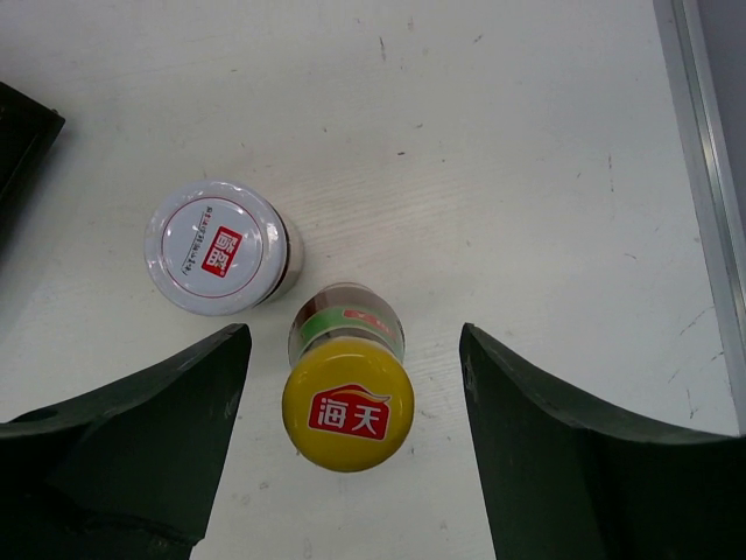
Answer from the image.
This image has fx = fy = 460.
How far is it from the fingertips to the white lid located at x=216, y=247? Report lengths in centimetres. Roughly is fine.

9 centimetres

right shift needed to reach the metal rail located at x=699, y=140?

Yes

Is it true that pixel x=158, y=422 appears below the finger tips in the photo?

Yes

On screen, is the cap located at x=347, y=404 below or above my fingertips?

Below

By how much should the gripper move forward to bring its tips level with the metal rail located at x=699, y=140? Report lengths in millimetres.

201 millimetres

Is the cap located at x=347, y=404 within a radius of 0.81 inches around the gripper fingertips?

No

